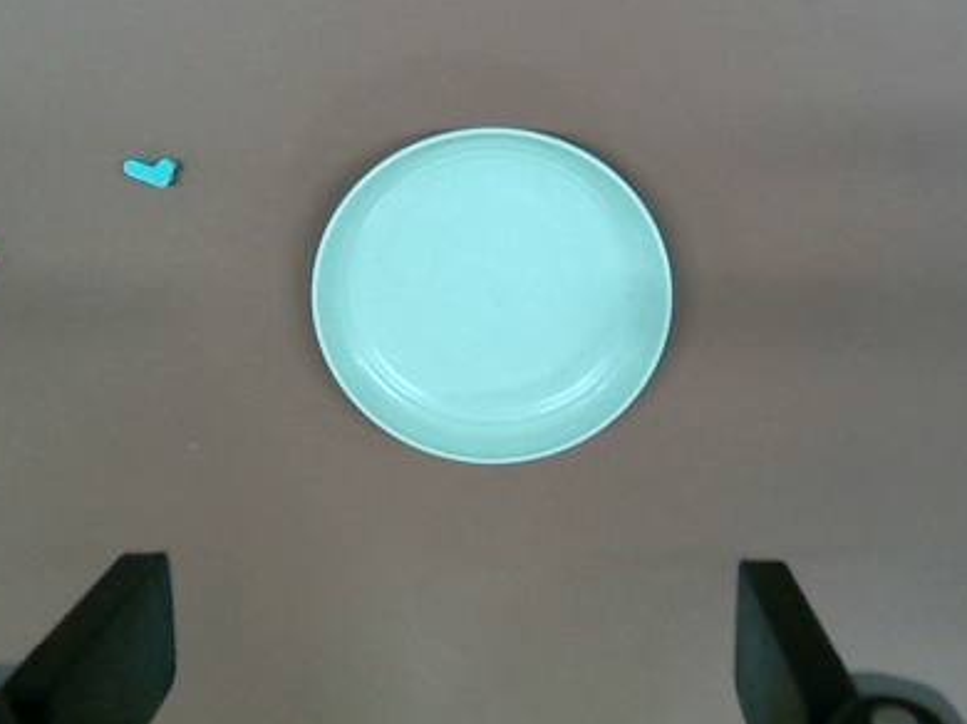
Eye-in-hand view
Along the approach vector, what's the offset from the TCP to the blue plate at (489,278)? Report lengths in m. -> 0.384 m
